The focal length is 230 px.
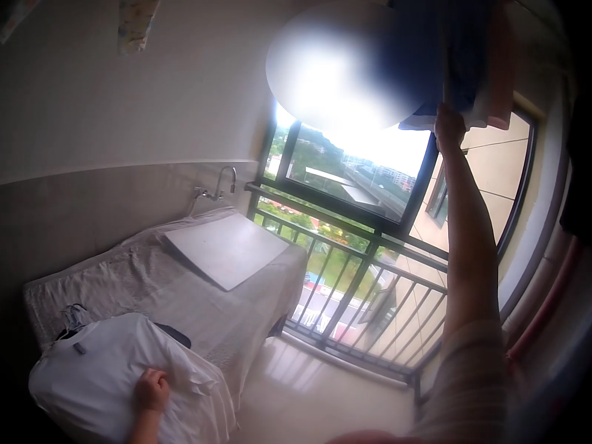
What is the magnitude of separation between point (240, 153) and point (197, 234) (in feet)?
1.97

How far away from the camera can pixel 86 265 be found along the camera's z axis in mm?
534

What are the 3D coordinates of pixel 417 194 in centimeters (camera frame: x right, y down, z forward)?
(71.9, -15.4, 120.1)

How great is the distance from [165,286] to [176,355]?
298mm

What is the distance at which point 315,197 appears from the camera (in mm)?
1520

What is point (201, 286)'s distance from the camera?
72.9 cm

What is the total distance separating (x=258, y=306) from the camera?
726 mm

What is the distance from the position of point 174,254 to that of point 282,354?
1.34 meters

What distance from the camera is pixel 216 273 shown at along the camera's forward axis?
0.82 metres

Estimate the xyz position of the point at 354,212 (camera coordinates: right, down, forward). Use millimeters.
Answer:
(382, -58, 1464)

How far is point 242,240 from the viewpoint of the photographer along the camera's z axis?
3.630ft

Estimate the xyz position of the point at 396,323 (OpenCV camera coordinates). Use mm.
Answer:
(1392, 1381, 2670)

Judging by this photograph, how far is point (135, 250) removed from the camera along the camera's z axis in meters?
0.73

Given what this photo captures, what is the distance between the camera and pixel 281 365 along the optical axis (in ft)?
5.59

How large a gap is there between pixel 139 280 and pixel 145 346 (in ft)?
0.99

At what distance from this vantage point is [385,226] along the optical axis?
1.38 metres
